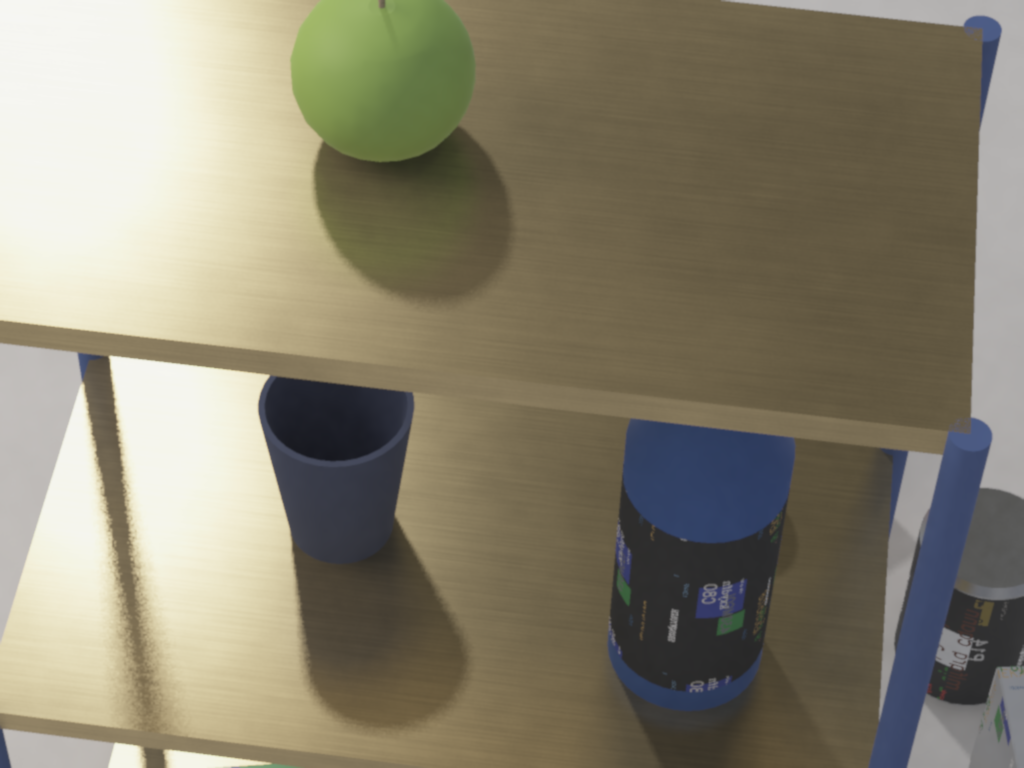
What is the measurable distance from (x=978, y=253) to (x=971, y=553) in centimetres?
34.0

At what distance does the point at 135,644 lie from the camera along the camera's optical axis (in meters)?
1.154

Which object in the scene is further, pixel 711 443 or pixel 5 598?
pixel 5 598

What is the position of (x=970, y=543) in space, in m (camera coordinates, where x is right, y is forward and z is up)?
(0.242, 1.403, -0.084)

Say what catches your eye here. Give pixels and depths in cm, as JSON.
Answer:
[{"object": "bottle", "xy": [695, 559], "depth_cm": 105.5}]

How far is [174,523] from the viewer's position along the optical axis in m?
1.197

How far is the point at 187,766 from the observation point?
141.7 centimetres

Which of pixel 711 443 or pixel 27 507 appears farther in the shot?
pixel 27 507

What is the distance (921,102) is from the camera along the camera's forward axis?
1.009 metres

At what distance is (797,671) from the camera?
1.153 m

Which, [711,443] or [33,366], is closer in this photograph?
[711,443]

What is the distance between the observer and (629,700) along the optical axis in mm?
1142

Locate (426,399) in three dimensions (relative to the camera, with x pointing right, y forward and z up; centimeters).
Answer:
(-4.0, 124.6, -0.7)

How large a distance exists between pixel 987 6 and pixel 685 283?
3.135 feet

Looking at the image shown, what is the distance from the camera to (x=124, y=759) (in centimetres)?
141.9

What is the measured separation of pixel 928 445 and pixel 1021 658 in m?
0.564

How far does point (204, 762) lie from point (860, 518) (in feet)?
1.347

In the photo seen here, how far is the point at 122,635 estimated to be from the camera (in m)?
1.157
